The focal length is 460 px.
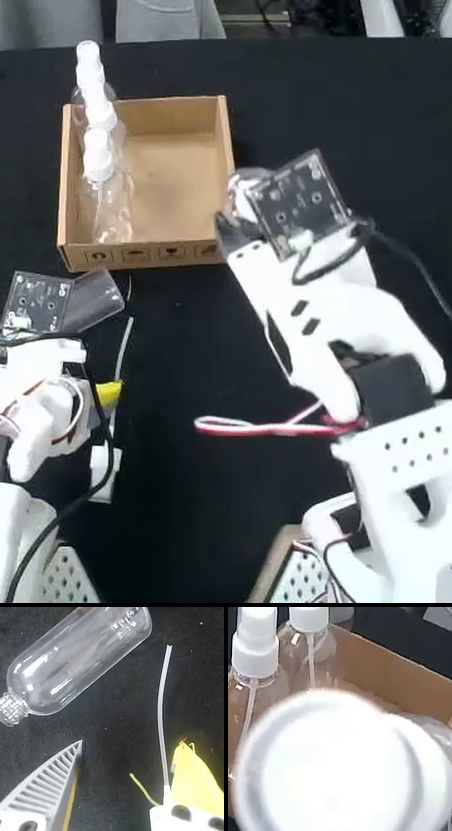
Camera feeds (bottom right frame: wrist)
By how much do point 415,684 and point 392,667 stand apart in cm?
2.3

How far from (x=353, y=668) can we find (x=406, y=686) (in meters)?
0.047

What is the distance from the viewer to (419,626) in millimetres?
438

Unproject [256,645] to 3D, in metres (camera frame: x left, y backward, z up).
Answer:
(0.042, -0.247, 0.038)

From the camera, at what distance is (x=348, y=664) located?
377 mm

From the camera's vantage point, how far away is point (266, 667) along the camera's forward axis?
26.1 cm

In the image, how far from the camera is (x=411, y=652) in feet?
1.360

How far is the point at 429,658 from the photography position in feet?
1.356

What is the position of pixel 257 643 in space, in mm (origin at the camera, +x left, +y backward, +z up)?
(41, -246, 39)

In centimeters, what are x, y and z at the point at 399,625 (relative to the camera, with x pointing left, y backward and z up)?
(-5.6, -43.6, 8.9)

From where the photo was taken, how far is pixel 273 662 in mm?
261

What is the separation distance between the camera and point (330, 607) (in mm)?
312

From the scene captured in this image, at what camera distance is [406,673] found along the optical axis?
1.153 ft

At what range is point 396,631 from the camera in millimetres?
430
